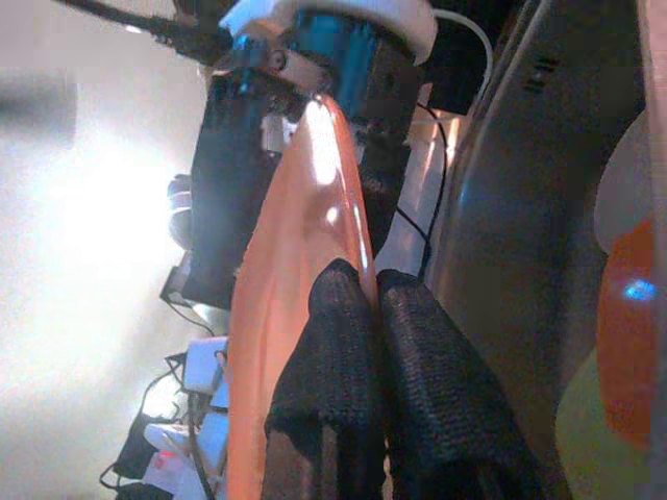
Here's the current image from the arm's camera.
> What depth does the camera see point (283, 67) at?
(A) 348 mm
(B) 158 mm
(B) 158 mm
> Could you estimate how far point (439, 343) is from the camera?
(A) 39 mm
(B) 65 mm
(C) 23 mm
(B) 65 mm
> Please give distance of point (338, 17) from point (472, 170).
(A) 437 mm
(B) 1677 mm
(C) 684 mm
(D) 1071 mm
(A) 437 mm
> quick q: point (356, 377) farther from cam than point (363, 33)?
(A) No
(B) Yes
(A) No
> Camera-to-point (338, 17) range?
(A) 157 mm
(B) 102 mm
(C) 66 mm
(A) 157 mm
> camera to point (406, 327) longer than camera to point (472, 170)?
(A) No
(B) Yes
(A) No
> I want to know how far point (356, 377) is from point (439, 343).
(A) 57 mm
(B) 28 mm
(C) 113 mm
(D) 14 mm
(D) 14 mm
